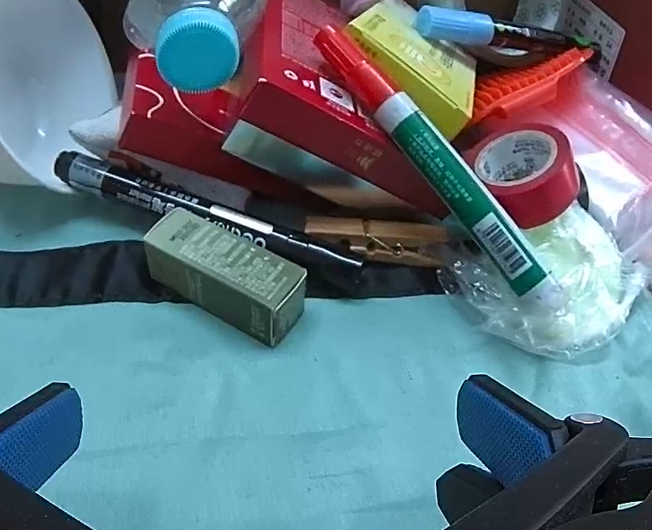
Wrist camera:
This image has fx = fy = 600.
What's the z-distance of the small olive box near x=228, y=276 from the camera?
209 millimetres
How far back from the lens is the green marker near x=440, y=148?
219 millimetres
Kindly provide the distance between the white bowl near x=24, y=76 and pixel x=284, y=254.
168 millimetres
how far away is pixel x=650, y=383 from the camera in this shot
214 millimetres
